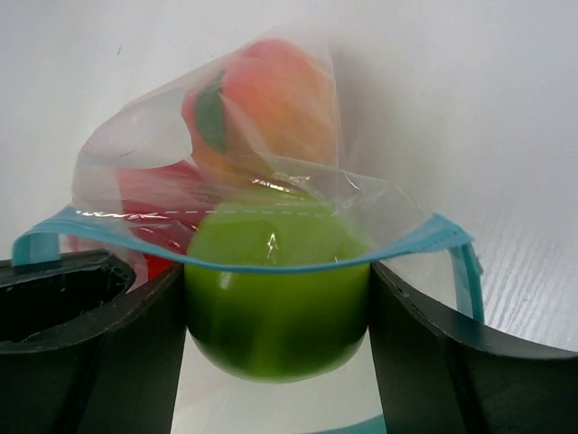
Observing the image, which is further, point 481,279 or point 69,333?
point 481,279

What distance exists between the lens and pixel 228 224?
0.386 feet

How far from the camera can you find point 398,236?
0.194 meters

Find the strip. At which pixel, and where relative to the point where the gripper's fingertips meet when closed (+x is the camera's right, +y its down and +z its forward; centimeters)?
[424,237], offset (7.7, -1.1, 4.1)

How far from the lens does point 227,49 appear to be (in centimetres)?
23.5

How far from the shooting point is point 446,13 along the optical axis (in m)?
0.192

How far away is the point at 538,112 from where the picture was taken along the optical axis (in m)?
0.177

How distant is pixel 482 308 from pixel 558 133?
9.6 cm

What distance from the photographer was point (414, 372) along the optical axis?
3.63 inches

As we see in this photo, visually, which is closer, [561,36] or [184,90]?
[561,36]

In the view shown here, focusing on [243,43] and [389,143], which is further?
[243,43]

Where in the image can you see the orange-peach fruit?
(271, 99)

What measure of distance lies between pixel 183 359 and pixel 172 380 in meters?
0.136

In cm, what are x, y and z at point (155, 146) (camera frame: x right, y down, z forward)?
(-9.2, -5.1, 24.5)

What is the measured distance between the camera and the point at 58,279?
0.104 metres

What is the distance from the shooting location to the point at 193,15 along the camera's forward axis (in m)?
0.244

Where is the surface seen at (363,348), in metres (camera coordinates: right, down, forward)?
(0.043, 0.074, 0.203)

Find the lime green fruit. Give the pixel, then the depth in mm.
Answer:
(275, 307), 108 mm

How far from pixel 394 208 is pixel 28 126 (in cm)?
30.2

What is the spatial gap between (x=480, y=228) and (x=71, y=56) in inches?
12.61
